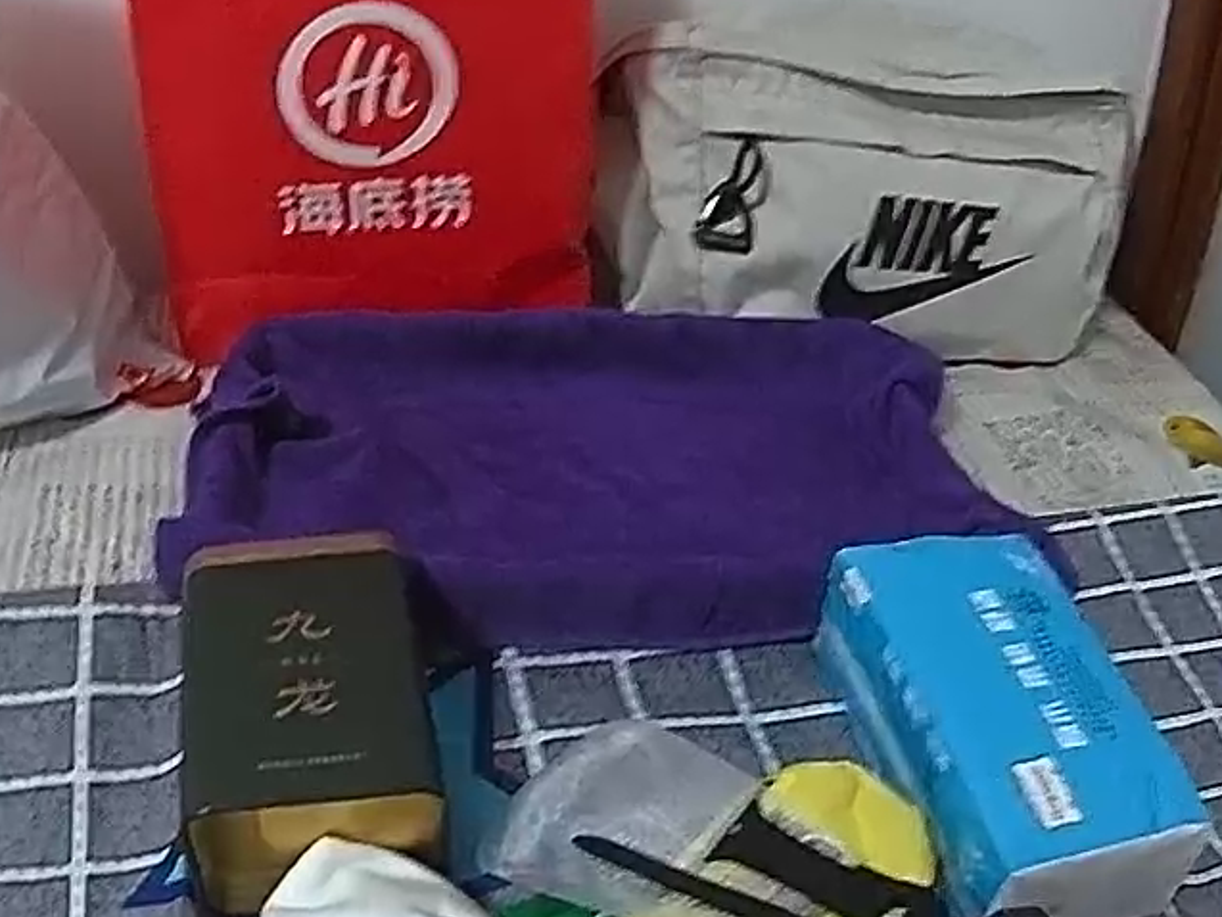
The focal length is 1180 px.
Operator: Pulled directly away from the camera, would the grey Nike pouch lead the way ahead of the blue tissue pack?
A) no
B) yes
Robot: B)
Operator: With x growing to the right, is centre_x minus the grey Nike pouch's x greater than zero?
A) no
B) yes
Robot: A)
Operator: If a report wrongly lists one of the dark tea tin at pixel 305,726 or the grey Nike pouch as the smaller, which one does it list?
A) the dark tea tin
B) the grey Nike pouch
Robot: B)
Operator: Suppose a fan blew on the dark tea tin at pixel 305,726 from the side that faces the centre of the picture. Which way would it get pushed, left or right?
A) left
B) right
Robot: A)
Operator: Scanning sideways across the image, starting from which edge, left or right, would the grey Nike pouch turn up later?
A) left
B) right
Robot: A)
Operator: From the point of view of a person staring straight into this camera, is the dark tea tin at pixel 305,726 toward their left or right?
A) left
B) right
Robot: B)
